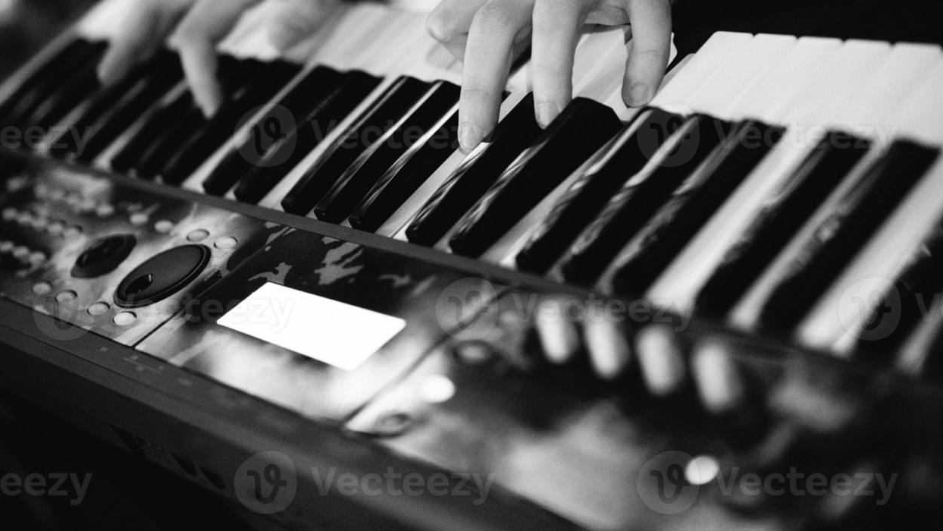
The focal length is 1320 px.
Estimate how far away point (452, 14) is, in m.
0.627
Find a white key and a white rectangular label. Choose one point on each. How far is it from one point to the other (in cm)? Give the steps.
White key: at (922, 205), depth ≈ 44.1 cm
White rectangular label: at (313, 325), depth ≈ 50.8 cm
Gap in the image plane ≈ 21.9 cm
Depth gap = 50.8 − 44.1 = 6.7 cm
Distance = √(gap in the image plane² + depth gap²) = √(21.9² + 6.7²) = 22.9 cm
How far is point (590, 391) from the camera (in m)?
0.428
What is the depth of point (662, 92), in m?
0.550
